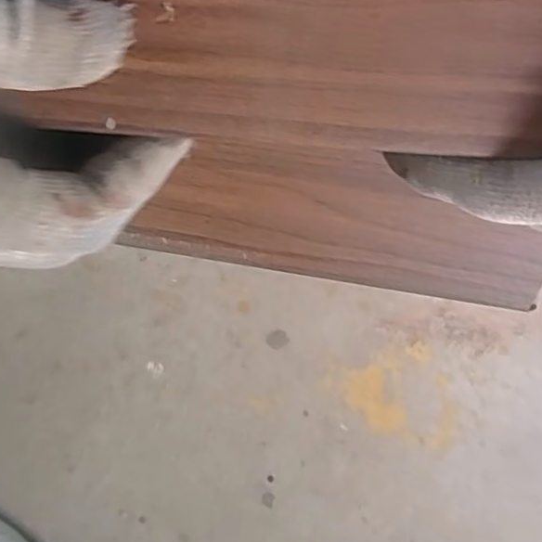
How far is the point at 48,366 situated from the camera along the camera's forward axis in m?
1.122

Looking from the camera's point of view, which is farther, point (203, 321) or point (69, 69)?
point (203, 321)

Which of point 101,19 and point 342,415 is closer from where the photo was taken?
point 101,19

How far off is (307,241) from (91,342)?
3.170 feet

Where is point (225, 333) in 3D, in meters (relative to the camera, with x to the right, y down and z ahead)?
(-0.092, 0.115, 1.145)

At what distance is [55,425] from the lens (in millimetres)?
1105

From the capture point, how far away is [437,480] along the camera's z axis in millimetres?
1145

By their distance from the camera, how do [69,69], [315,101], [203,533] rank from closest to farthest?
[69,69] → [315,101] → [203,533]

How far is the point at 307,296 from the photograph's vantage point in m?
1.168

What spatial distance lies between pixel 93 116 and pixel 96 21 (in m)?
0.028

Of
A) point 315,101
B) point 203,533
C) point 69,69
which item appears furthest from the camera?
point 203,533

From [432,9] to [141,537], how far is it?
1093 millimetres

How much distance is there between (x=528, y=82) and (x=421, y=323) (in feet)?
3.426

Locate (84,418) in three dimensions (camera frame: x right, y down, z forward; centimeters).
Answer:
(-35.6, 27.5, 111.4)

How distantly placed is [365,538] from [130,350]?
527 mm

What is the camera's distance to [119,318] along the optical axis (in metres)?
1.134

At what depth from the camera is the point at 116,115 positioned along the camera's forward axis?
16.6cm

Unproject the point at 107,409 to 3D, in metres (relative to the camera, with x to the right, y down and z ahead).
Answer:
(-0.315, 0.260, 1.122)

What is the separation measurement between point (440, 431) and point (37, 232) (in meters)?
1.116

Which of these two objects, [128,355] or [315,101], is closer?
[315,101]

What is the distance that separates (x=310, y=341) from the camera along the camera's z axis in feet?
3.833

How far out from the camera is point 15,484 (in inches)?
41.82

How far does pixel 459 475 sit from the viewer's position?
1.150 m
